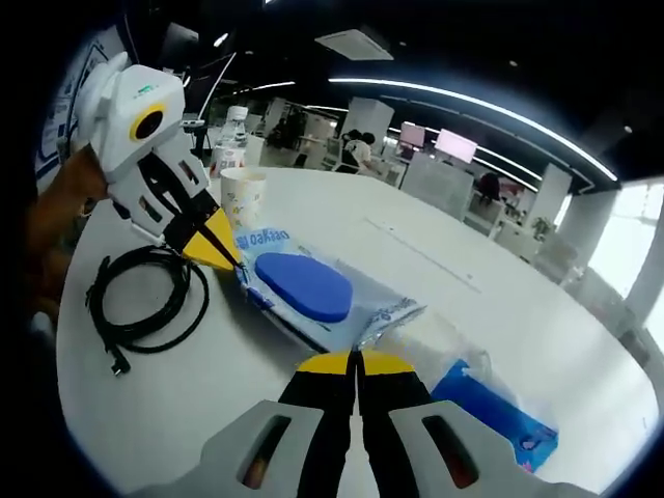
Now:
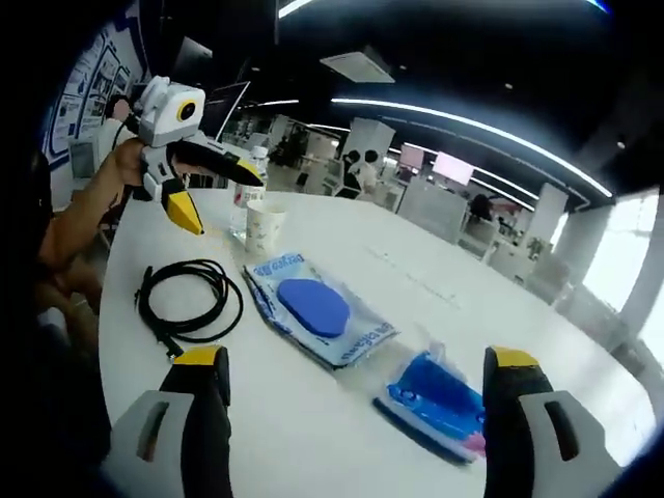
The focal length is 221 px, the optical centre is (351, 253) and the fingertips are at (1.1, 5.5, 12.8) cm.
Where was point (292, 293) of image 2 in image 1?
[275, 268]
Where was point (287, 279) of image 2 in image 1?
[269, 252]
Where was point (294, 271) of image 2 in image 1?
[277, 246]
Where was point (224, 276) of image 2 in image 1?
[188, 261]
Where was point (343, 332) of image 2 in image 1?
[348, 314]
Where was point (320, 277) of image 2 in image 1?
[309, 253]
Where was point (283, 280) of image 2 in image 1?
[263, 253]
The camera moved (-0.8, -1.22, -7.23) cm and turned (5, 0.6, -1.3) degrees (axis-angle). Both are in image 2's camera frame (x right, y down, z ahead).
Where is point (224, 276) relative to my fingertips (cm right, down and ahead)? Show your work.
Same point in image 1: (188, 261)
Lens distortion: too large to triangulate
Depth ≈ 26.0 cm
Right of the camera ≈ -17.0 cm
Down from the camera ≈ 3.1 cm
From the fingertips = (right, down, depth) - fingertips = (-17.0, 3.1, 26.0) - (1.1, 5.5, 12.8) = (-18.1, -2.4, 13.2) cm
Between the fingers? no
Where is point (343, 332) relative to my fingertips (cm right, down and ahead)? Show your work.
Same point in image 1: (348, 314)
Lens distortion: too large to triangulate
Depth ≈ 25.2 cm
Right of the camera ≈ -0.9 cm
Down from the camera ≈ 9.5 cm
From the fingertips = (right, down, depth) - fingertips = (-0.9, 9.5, 25.2) - (1.1, 5.5, 12.8) = (-2.0, 4.0, 12.4) cm
Between the fingers? no
